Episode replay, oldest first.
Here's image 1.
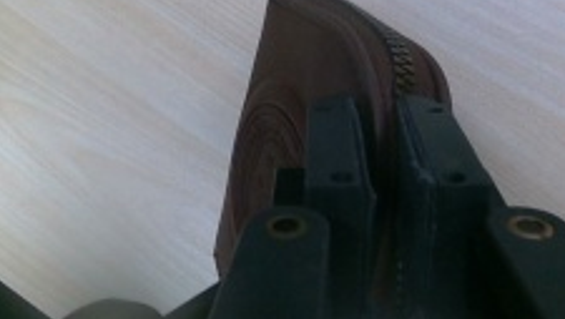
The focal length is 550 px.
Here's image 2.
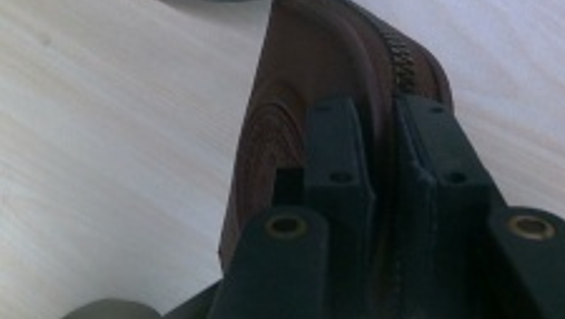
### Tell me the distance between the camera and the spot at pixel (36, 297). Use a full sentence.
The range from the camera to the spot at pixel (36, 297) is 29.3 cm.

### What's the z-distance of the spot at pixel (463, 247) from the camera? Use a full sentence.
From the lens, the spot at pixel (463, 247) is about 7.8 cm away.

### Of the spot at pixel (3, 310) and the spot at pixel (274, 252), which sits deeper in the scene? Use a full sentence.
Between the spot at pixel (3, 310) and the spot at pixel (274, 252), the greater distance from the camera belongs to the spot at pixel (3, 310).

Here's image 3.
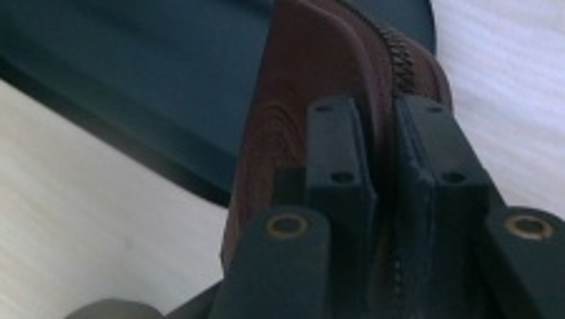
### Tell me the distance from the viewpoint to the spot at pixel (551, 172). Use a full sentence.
From the viewpoint of this photo, the spot at pixel (551, 172) is 23.9 cm away.

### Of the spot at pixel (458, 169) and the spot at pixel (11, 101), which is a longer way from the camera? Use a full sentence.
Checking the spot at pixel (458, 169) against the spot at pixel (11, 101), the farther from the camera turns out to be the spot at pixel (11, 101).

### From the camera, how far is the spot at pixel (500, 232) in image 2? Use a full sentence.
In camera coordinates, the spot at pixel (500, 232) in image 2 has a depth of 6.8 cm.

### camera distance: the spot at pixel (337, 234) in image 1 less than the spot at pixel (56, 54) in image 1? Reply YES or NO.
YES

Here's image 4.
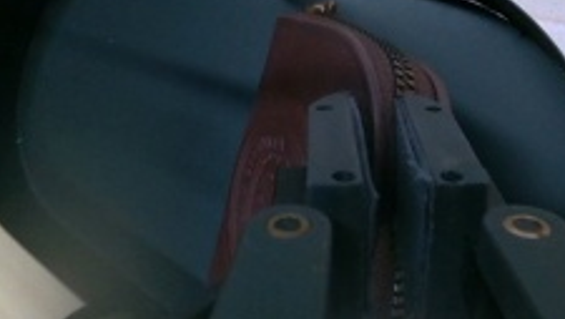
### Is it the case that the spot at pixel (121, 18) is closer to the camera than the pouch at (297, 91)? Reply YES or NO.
NO

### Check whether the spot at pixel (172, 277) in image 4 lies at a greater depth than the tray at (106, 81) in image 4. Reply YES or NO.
NO

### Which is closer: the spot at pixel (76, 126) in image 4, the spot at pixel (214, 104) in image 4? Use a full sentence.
In the comparison between the spot at pixel (76, 126) in image 4 and the spot at pixel (214, 104) in image 4, the closer to the camera is the spot at pixel (214, 104) in image 4.

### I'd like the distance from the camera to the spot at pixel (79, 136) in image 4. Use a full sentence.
The spot at pixel (79, 136) in image 4 sits 27.4 cm from the camera.

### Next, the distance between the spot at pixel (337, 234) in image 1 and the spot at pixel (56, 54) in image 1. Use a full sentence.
The 3D distance between the spot at pixel (337, 234) in image 1 and the spot at pixel (56, 54) in image 1 comes to 18.8 cm.

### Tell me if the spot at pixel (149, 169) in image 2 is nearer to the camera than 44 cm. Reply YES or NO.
YES

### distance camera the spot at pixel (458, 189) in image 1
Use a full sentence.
Judging by eye, the spot at pixel (458, 189) in image 1 is 7.5 cm from the camera.

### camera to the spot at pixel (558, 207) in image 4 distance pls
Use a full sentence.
The spot at pixel (558, 207) in image 4 lies at roughly 14.9 cm from the camera.

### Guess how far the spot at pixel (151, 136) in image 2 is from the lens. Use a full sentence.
The estimated depth of the spot at pixel (151, 136) in image 2 from the camera is 26.6 cm.

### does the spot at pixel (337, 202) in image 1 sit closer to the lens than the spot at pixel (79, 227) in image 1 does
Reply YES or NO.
YES

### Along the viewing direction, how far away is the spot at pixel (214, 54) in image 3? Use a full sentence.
Relative to the camera, the spot at pixel (214, 54) in image 3 sits at a depth of 28.5 cm.

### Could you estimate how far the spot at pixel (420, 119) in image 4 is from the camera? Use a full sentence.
The distance from the camera to the spot at pixel (420, 119) in image 4 is 10.5 cm.

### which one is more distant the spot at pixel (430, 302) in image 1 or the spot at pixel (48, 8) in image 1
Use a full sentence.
Seen from the camera, of the spot at pixel (430, 302) in image 1 and the spot at pixel (48, 8) in image 1 the further one is the spot at pixel (48, 8) in image 1.

